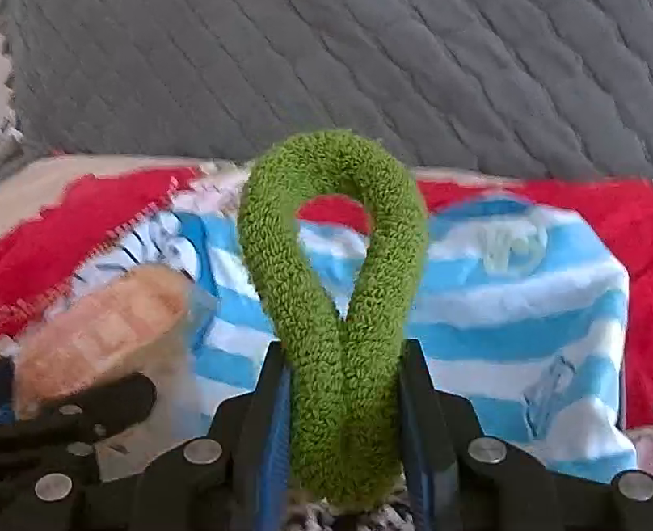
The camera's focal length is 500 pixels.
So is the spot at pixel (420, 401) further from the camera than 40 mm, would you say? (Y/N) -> Y
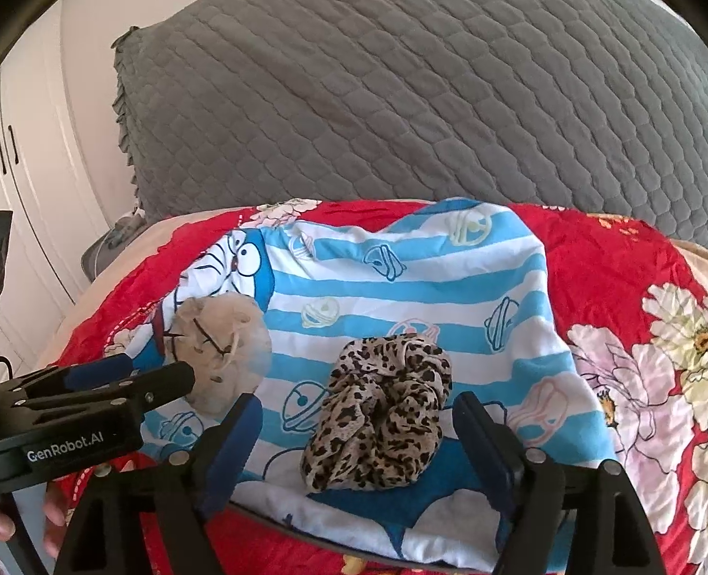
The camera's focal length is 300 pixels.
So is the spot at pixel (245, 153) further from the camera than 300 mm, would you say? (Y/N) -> Y
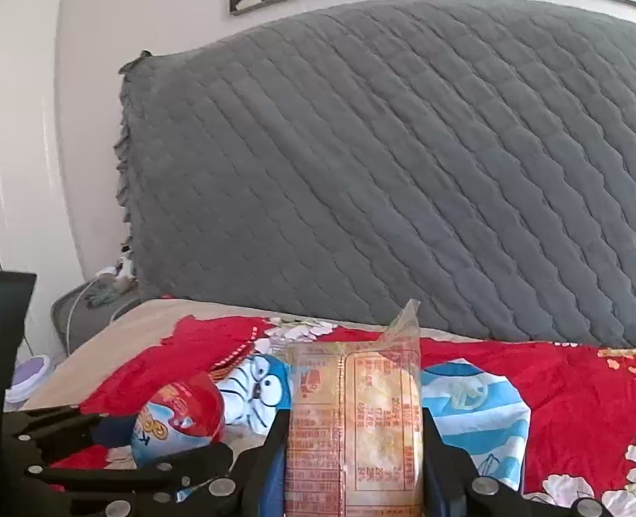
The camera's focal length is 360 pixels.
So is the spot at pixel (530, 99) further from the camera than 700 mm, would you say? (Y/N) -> N
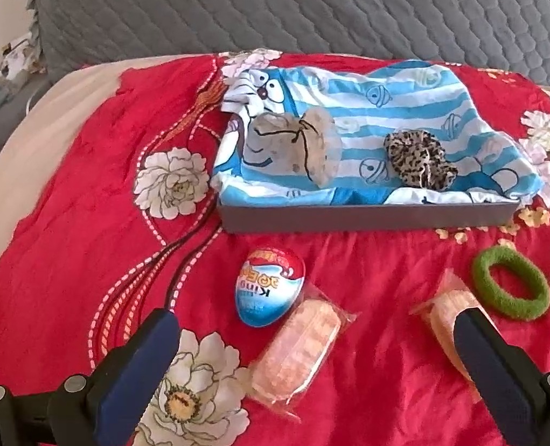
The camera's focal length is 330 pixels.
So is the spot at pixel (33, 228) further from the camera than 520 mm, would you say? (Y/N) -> N
